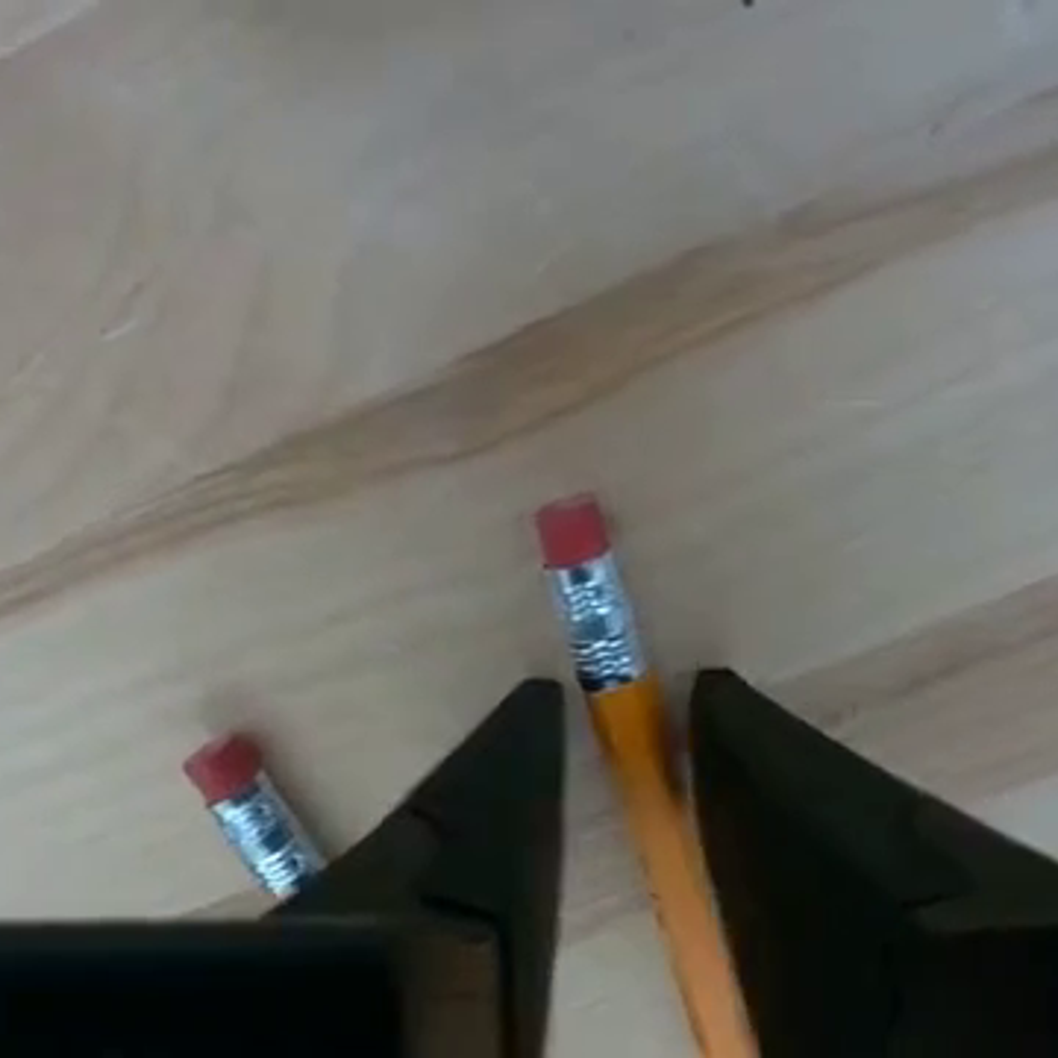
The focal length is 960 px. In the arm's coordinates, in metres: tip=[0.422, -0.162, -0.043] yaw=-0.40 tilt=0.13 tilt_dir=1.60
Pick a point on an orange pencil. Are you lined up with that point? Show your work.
Orange pencil: pixel (571, 530)
Going straight down, the gripper lands at: (618, 705)
Gap right in the picture ≈ -0.005 m
Gap up in the picture ≈ 0.022 m
Picture right, in the arm's axes = (cos(yaw), sin(yaw)) = (cos(-0.40), sin(-0.40)) = (0.921, -0.389)
Picture up, in the arm's axes = (-sin(yaw), cos(yaw)) = (0.389, 0.921)
Move = gap right × picture right + gap up × picture up = -0.005 × (0.921, -0.389) + 0.022 × (0.389, 0.921) = (0.004, 0.022) m
New position = tip + move = (0.422, -0.162) + (0.004, 0.022) = (0.426, -0.140) m
Distance to move = √(0.004² + 0.022²) = 0.022 m
Lined up (within 0.02 m)? 0.022 ≥ 0.02, so no
